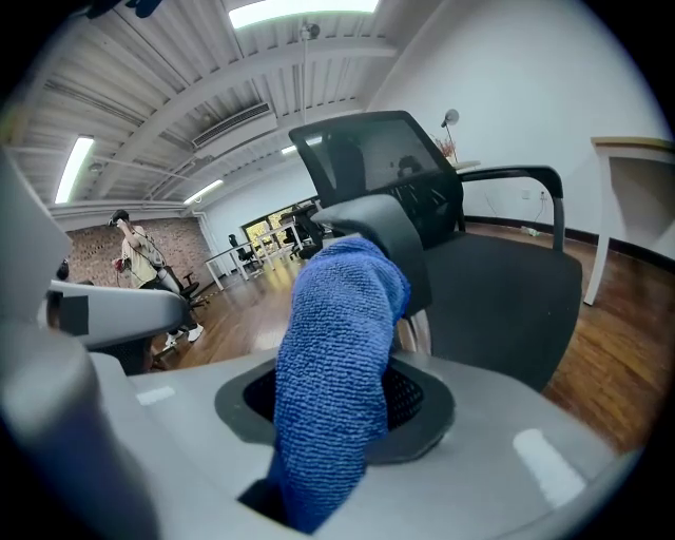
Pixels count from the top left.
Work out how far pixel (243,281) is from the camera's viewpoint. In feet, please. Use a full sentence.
The distance from the camera to pixel (243,281) is 10.5 feet.

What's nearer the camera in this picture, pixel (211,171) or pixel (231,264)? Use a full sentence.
Comparing how far pixel (211,171) and pixel (231,264) are from the camera, the nearer is pixel (211,171).

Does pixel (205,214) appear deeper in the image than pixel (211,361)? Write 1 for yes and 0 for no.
1

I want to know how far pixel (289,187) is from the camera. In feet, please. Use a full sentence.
In this image, the depth of pixel (289,187) is roughly 15.0 feet.

